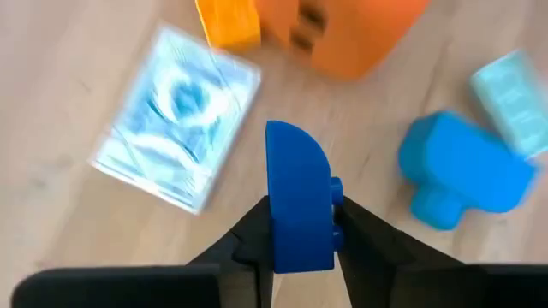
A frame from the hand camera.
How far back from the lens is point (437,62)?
18.8 cm
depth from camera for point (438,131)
15.2 cm
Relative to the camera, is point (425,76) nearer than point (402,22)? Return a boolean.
False
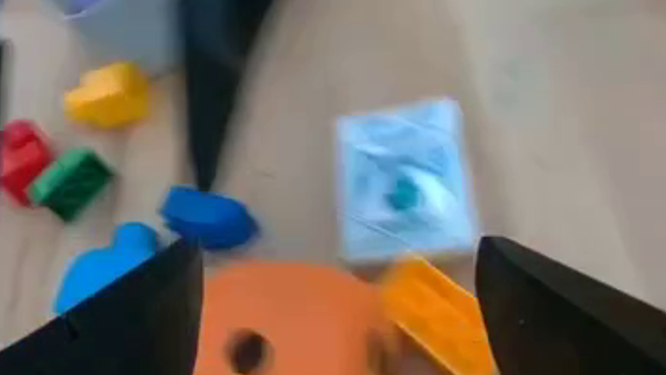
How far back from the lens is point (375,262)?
30.7 cm
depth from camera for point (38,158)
41.1 cm
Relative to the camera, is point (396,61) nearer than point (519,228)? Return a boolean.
False
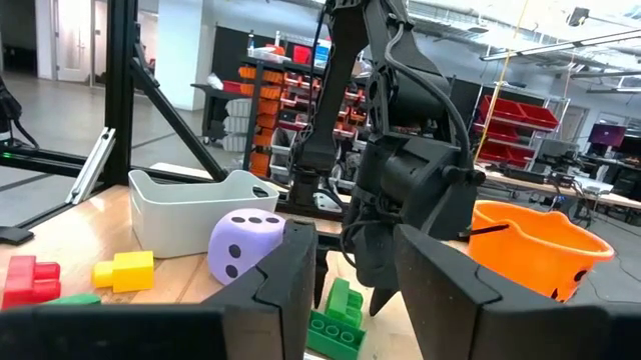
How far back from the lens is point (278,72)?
239.7 cm
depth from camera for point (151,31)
466.6 cm
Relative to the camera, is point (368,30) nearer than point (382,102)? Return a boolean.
False
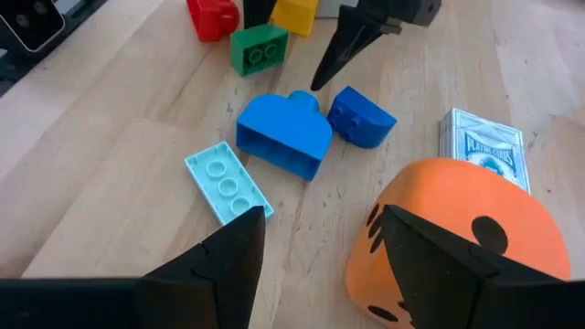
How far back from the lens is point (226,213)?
18.5 cm
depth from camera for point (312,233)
20.1 cm
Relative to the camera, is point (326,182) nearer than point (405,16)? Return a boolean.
False
